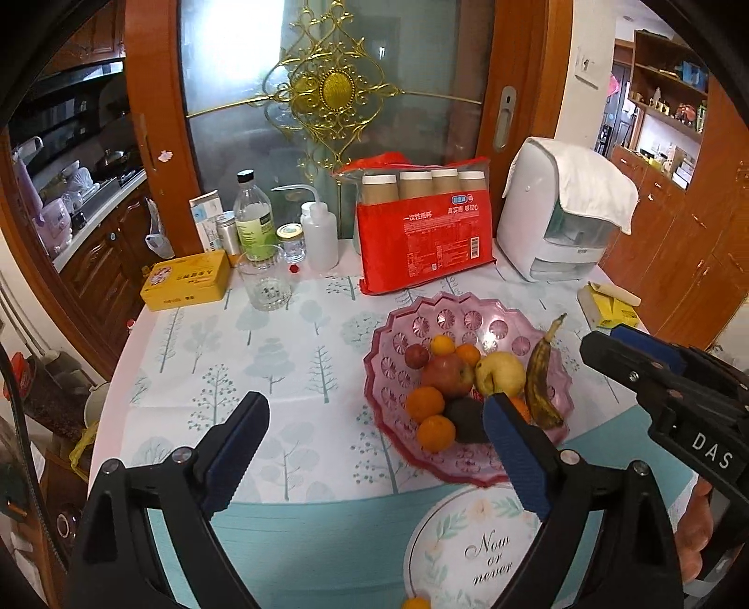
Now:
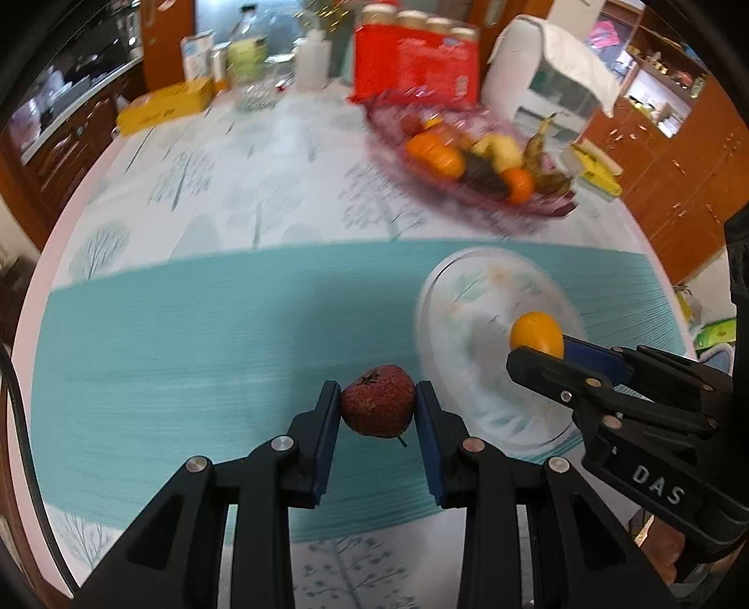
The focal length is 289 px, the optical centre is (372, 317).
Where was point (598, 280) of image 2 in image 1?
hidden
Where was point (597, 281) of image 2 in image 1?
hidden
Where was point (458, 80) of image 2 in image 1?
[469, 243]
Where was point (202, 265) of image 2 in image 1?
[248, 511]
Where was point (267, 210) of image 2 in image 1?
[291, 466]
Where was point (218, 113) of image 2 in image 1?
[237, 303]
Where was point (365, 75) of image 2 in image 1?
[372, 265]
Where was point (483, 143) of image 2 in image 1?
[486, 365]
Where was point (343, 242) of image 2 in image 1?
[353, 501]
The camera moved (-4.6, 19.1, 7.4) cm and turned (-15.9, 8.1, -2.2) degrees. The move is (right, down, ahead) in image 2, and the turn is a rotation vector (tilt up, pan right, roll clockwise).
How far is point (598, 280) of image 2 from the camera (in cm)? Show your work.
Match in image 1: hidden, so can't triangulate
Depth by eye ≈ 30.6 cm
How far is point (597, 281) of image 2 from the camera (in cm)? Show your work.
Match in image 1: hidden, so can't triangulate
Depth by eye ≈ 30.6 cm
